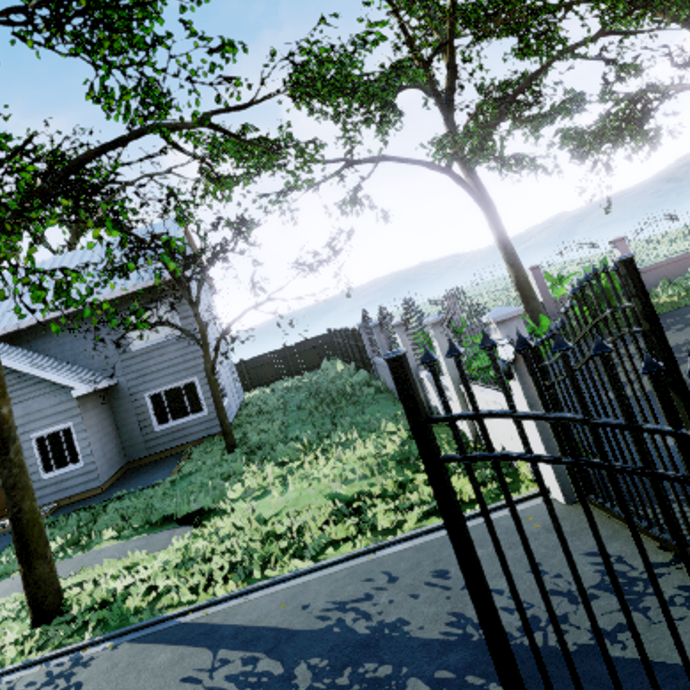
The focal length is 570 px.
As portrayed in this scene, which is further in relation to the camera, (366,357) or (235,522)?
(366,357)

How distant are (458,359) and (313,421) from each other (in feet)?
48.7

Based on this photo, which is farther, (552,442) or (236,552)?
(236,552)

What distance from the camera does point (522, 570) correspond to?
7.00 meters

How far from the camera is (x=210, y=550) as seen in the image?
390 inches

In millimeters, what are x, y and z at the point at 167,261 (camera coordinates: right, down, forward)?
(-1855, -862, 5623)

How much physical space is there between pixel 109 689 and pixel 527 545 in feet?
19.3

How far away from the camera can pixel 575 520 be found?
779 cm

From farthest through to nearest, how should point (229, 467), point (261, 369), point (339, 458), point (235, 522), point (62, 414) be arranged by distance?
1. point (261, 369)
2. point (62, 414)
3. point (229, 467)
4. point (339, 458)
5. point (235, 522)

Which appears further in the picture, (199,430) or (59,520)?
(199,430)

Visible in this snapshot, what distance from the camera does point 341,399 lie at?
781 inches

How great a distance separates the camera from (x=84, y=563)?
11.4 m

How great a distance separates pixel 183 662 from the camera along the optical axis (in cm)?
702

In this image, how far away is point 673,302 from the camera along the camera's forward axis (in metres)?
19.8

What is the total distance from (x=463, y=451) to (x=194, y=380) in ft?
59.2

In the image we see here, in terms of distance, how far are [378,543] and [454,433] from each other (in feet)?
18.7

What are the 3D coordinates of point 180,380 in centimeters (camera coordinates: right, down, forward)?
(-607, 125, 2029)

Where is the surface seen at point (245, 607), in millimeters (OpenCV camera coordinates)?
(-1391, 3414, 7985)

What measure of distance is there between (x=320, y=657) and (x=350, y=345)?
66.6 ft

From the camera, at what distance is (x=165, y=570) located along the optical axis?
10.0 m

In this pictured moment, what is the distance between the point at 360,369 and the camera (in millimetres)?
25260

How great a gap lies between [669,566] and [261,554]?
5411 mm

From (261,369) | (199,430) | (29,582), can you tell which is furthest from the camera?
(261,369)
